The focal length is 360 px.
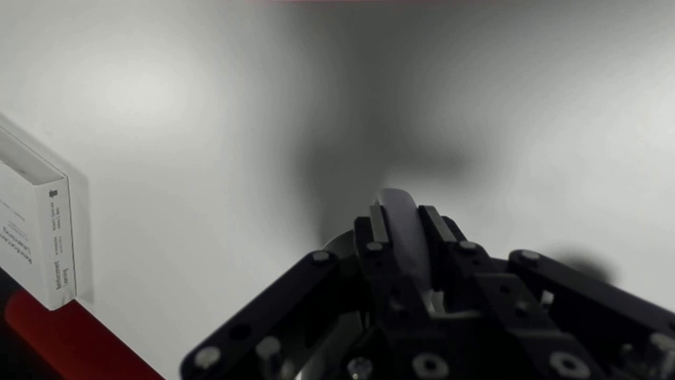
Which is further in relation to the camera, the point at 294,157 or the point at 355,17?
the point at 294,157

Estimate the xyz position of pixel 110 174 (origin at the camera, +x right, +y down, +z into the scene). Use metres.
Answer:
(-0.254, -0.017, 0.414)

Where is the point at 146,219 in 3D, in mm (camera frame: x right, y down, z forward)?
(-212, 34, 411)

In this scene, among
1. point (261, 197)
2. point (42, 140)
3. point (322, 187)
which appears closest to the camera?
point (322, 187)

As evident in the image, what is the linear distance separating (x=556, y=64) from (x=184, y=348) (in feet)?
1.629

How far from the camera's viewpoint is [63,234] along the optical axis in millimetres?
492

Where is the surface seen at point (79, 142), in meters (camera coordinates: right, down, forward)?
(-0.293, -0.054, 0.420)

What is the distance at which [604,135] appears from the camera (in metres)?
0.190

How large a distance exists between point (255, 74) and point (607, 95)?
223 millimetres

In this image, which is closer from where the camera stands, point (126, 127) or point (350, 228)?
point (350, 228)

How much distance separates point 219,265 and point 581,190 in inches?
12.62

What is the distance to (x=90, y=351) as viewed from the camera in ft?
2.171

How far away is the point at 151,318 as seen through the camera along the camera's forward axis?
1.588 feet

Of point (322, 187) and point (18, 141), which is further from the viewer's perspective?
point (18, 141)

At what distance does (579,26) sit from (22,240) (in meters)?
0.659

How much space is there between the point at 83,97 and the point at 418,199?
1.212 ft

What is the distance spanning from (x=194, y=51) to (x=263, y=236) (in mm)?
168

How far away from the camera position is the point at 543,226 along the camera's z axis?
0.720 feet

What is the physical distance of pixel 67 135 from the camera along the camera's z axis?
0.428m

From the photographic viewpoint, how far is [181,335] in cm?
46.2

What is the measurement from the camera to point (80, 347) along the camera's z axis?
665mm

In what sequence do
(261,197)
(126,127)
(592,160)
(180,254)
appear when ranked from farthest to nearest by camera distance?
(180,254), (126,127), (261,197), (592,160)

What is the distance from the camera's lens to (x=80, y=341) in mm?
669
